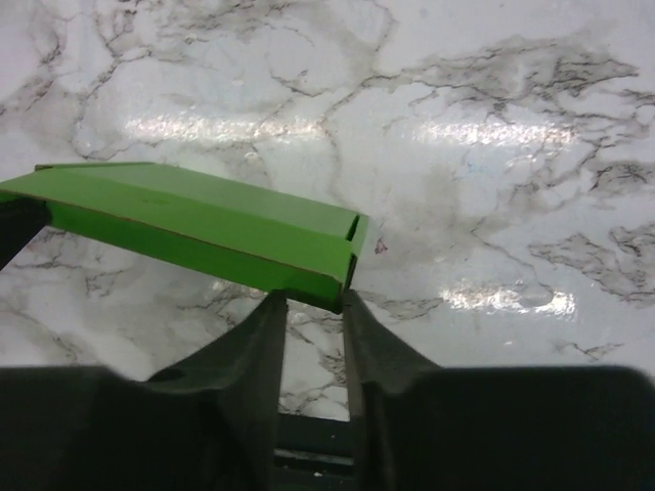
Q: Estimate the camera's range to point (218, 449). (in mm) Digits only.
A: 60
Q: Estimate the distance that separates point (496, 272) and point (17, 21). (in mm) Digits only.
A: 306
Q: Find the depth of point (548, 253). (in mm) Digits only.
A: 214
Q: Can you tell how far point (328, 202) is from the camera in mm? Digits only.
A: 224
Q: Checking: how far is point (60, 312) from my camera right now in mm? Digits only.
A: 254
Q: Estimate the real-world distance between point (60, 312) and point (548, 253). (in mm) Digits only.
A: 294
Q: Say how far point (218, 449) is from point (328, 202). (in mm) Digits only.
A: 173
